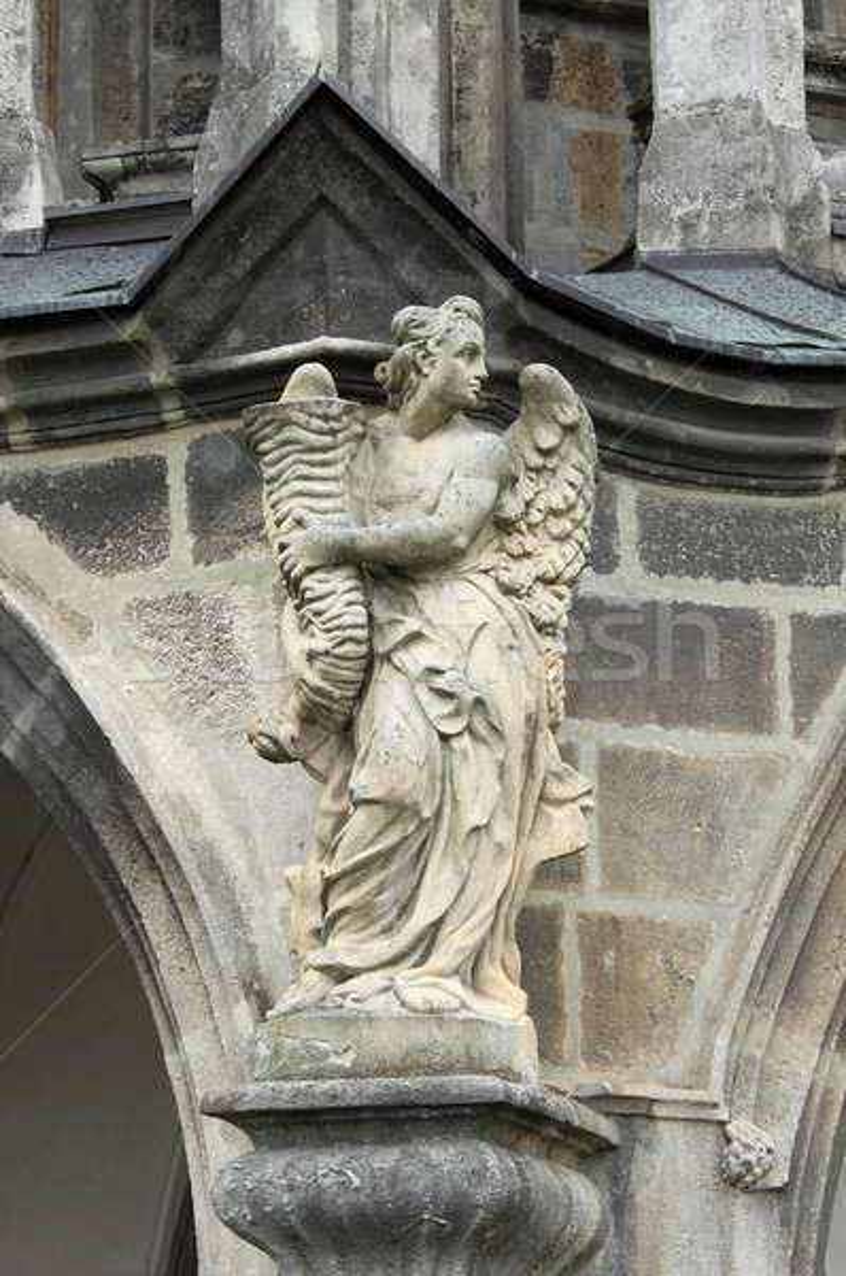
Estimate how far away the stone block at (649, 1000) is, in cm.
1234.4
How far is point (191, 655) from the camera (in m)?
12.472
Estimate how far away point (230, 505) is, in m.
12.553
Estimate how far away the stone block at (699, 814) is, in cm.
1254.7
